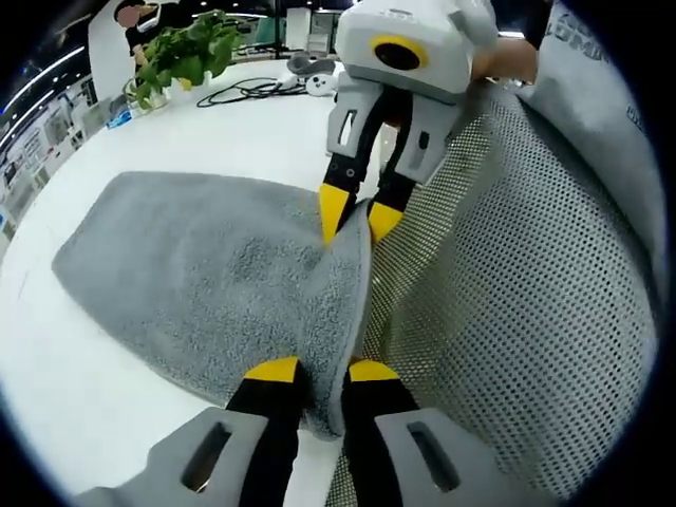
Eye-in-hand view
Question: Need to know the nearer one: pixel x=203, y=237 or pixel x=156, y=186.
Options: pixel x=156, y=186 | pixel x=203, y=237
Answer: pixel x=203, y=237

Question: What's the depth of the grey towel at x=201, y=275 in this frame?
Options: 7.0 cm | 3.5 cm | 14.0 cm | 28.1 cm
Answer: 14.0 cm

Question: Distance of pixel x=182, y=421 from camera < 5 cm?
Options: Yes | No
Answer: No

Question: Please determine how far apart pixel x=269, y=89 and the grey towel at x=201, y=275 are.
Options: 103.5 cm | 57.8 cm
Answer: 57.8 cm

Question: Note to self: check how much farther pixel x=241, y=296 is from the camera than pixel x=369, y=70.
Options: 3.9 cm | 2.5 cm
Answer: 3.9 cm

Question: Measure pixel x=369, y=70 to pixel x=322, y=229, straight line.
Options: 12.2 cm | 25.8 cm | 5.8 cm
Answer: 12.2 cm

